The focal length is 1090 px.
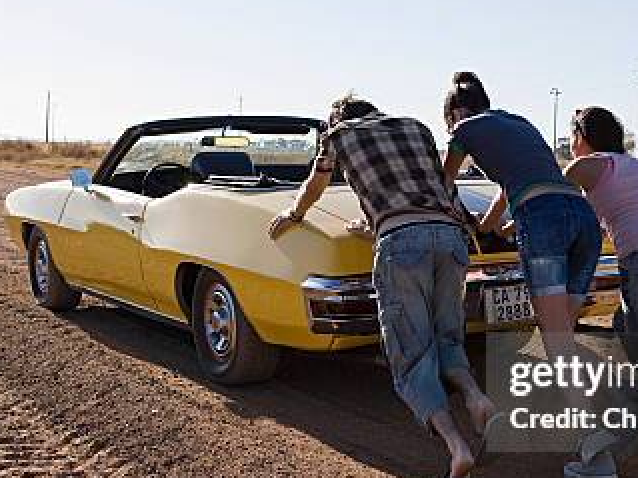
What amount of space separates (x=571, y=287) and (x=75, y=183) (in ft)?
13.4

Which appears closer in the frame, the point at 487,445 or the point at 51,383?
the point at 487,445

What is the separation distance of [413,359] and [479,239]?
105cm

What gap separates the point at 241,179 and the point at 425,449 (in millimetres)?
1970

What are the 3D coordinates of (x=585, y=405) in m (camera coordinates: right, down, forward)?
(1.27, 0.80, 5.14)

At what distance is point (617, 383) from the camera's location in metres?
4.68

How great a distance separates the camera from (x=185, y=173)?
7307 millimetres

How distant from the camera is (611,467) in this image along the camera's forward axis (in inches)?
170

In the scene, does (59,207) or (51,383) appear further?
(59,207)

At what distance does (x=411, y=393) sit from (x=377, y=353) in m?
1.04

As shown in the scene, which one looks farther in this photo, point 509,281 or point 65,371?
point 65,371

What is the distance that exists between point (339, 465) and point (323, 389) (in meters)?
1.29

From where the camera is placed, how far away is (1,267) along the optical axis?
402 inches

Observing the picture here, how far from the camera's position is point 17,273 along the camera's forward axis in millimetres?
9871

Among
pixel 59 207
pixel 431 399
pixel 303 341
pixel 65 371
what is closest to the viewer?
pixel 431 399

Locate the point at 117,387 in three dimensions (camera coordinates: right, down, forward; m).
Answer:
(-1.07, 0.78, 5.79)

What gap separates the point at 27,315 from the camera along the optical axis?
25.7ft

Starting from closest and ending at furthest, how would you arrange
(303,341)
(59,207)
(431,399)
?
(431,399), (303,341), (59,207)

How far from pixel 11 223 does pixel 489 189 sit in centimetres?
421

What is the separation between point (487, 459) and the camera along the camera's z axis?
4.49 m

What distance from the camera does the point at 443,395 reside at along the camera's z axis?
4.27m

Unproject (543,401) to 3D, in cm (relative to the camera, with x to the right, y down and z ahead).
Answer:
(112, 81, 538)

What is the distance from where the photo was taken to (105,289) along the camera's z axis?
7027 mm
